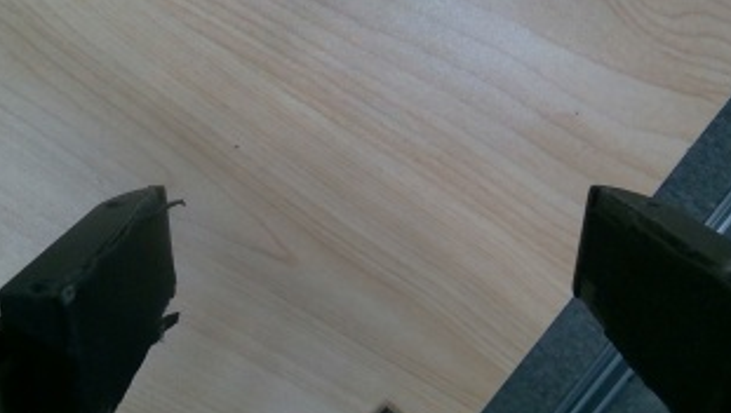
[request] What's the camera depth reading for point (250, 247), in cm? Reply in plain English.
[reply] Maybe 18.4cm.
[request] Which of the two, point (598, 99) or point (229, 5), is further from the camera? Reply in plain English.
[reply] Point (598, 99) is the more distant one.
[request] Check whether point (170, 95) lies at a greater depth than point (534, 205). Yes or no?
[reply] No
